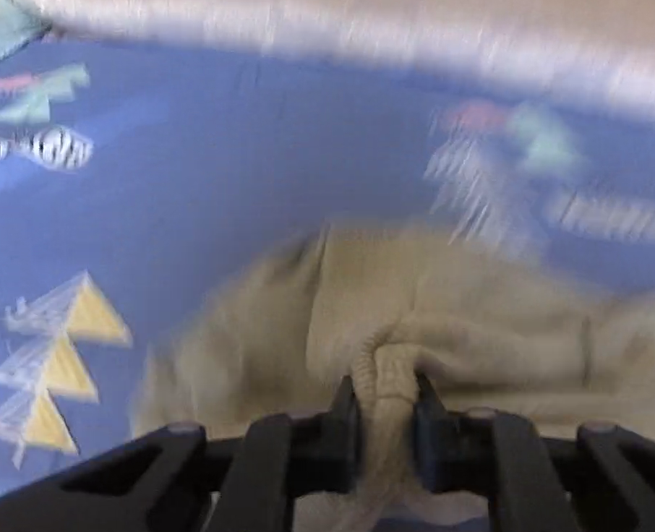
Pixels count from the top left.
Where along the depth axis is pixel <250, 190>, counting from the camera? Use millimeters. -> approximately 439 mm
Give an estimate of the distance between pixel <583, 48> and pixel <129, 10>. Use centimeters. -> approximately 65.3 cm
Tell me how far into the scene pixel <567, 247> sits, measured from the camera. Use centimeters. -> approximately 43.0 cm
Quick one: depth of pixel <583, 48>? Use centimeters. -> approximately 66.5 cm
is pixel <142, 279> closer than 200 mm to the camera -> no
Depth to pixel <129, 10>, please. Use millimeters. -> approximately 683 mm
